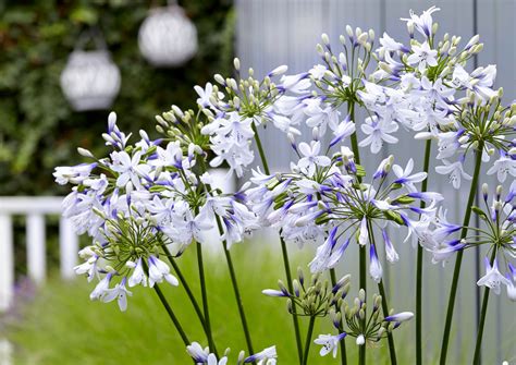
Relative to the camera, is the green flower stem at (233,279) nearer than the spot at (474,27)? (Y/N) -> Y.
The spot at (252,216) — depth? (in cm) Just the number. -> 132.2
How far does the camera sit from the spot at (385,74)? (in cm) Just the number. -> 135.2
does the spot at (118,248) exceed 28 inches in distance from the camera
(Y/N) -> Y.
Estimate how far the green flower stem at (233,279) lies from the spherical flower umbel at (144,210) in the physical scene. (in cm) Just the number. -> 12.7
